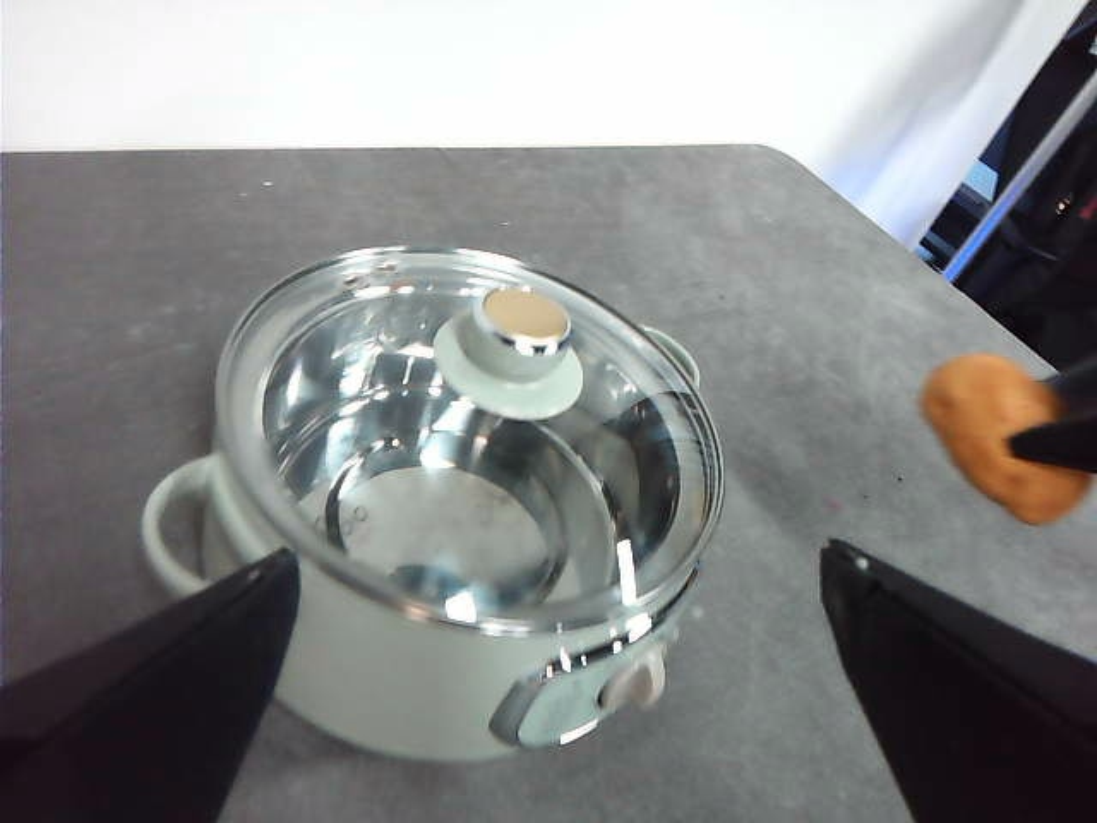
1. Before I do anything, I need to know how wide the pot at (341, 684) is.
22.7 cm
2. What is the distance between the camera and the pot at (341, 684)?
32.6 cm
